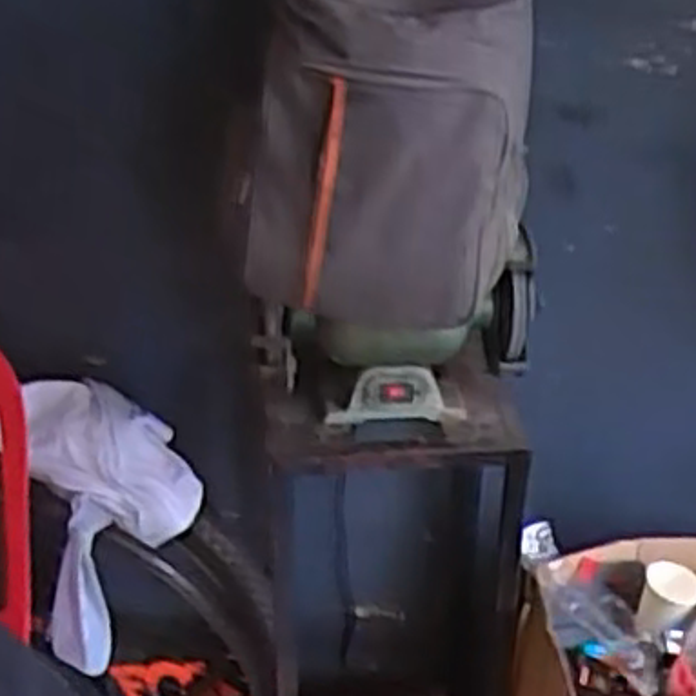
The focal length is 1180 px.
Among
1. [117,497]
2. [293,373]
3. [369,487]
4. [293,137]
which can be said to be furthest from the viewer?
[369,487]

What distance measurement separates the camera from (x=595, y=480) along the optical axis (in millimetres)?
1499

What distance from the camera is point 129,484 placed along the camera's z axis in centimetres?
141.3

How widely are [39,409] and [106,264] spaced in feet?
0.721

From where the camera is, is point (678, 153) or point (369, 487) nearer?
point (678, 153)

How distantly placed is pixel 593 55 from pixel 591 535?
0.615 metres

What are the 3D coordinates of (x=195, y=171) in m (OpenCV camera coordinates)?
(-0.181, -0.208, 1.418)

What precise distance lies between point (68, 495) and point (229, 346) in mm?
284

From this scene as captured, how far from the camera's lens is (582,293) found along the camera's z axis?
4.652 feet

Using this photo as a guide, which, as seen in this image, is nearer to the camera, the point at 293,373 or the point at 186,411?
the point at 293,373

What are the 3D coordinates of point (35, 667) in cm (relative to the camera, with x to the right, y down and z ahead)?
(-8.9, 9.1, 33.1)

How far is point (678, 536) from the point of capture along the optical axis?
1461 millimetres

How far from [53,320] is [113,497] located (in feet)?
1.066

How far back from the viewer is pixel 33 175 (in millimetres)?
1529

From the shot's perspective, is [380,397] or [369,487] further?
[369,487]

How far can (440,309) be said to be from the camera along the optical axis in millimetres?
1184

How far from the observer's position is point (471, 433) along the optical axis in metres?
1.269

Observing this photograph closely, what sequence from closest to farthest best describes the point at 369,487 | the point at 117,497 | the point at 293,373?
the point at 293,373 → the point at 117,497 → the point at 369,487

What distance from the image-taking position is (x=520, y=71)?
1.077 meters

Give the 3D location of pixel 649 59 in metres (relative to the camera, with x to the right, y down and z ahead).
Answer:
(0.313, -0.298, 1.242)

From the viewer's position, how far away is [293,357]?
4.066ft

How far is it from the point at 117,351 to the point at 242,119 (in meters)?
0.548

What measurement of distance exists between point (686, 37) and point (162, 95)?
0.578m
